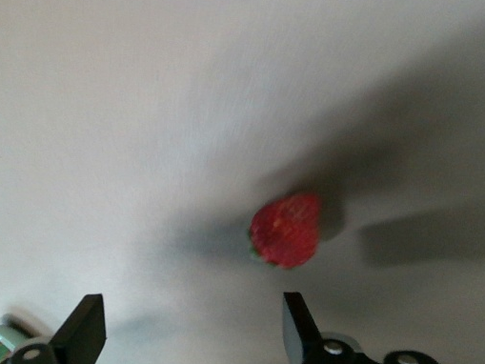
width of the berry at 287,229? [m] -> I'd say 0.030 meters.
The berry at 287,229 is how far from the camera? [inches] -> Roughly 6.1 inches.
